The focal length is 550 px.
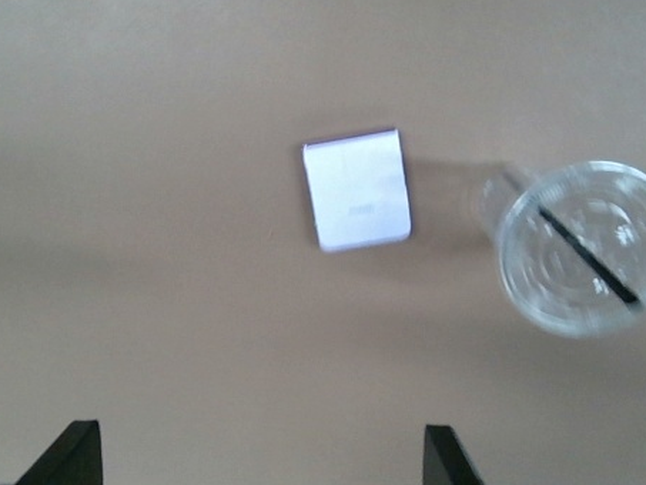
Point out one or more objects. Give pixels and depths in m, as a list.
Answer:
- phone [357,189]: 0.437 m
- cup [589,248]: 0.315 m

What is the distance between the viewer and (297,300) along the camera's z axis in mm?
476

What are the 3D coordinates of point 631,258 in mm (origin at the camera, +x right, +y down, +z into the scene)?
(173, 9, 314)

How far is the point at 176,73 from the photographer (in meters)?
0.427

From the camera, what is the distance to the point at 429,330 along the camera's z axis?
1.575ft

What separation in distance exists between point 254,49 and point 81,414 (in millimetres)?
368

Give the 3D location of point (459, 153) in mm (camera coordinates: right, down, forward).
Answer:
(108, -71, 440)

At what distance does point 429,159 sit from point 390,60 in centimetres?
8.3

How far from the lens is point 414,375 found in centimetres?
49.2

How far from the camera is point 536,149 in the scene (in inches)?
17.21

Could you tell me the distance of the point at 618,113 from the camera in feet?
1.405

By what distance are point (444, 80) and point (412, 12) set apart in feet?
0.184

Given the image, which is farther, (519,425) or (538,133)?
(519,425)

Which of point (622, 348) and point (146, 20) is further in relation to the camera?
point (622, 348)

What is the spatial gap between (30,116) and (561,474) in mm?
562

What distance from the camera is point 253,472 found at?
0.524 m

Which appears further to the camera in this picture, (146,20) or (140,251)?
(140,251)

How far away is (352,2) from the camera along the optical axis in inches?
16.20
